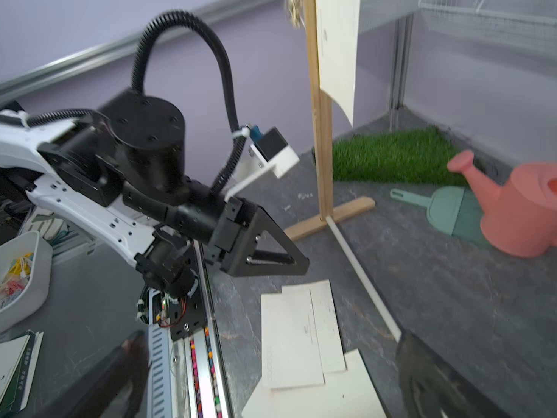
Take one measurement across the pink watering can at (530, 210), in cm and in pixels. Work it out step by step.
Real span ≈ 14.5 cm
Edges: (524, 257), (538, 162)
Apparent span = √((538 − 524)² + (257 − 162)²) = 96 px
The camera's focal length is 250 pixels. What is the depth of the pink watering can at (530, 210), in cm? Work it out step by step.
Depth = focal length × real span / apparent span = 250 × 14.5 / 96 = 37.8 cm
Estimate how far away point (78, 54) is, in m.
0.512
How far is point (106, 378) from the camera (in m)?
0.076
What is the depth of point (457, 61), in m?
0.617
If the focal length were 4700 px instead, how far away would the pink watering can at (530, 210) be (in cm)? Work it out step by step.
Depth = focal length × real span / apparent span = 4700 × 14.5 / 96 = 709.9 cm
